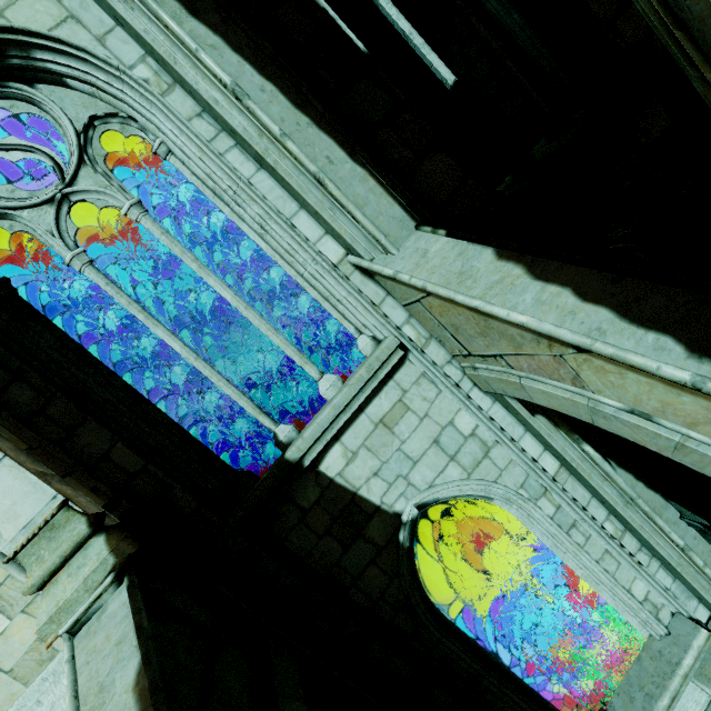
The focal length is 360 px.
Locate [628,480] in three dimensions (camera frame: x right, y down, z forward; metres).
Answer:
(3.41, 1.56, 4.45)

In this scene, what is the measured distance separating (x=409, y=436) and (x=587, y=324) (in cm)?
252

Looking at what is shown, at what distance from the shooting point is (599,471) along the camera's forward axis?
4461mm

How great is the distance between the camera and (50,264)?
4230 mm

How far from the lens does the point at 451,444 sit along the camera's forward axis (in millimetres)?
4566

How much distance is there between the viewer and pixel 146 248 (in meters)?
9.08

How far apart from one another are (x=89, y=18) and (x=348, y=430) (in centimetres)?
509

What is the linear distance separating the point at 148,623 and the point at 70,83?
17.4 feet

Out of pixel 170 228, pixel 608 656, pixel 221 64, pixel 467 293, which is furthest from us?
pixel 170 228

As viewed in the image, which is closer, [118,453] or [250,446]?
[118,453]

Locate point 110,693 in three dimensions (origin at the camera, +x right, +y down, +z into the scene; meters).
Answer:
(-1.71, 2.37, 2.49)

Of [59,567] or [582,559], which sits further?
[582,559]

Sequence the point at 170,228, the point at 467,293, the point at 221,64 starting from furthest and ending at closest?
1. the point at 170,228
2. the point at 221,64
3. the point at 467,293

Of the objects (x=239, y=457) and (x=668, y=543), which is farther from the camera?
(x=239, y=457)

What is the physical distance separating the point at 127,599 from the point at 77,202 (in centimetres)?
399

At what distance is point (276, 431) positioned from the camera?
14.1 feet

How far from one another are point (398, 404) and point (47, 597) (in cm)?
374

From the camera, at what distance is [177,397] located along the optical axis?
450cm

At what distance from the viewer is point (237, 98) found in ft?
11.5

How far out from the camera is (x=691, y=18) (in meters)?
0.96

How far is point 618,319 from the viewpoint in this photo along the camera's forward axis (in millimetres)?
2365

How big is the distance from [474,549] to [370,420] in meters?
10.1

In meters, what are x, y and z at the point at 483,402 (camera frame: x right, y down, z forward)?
(1.63, 0.60, 4.51)
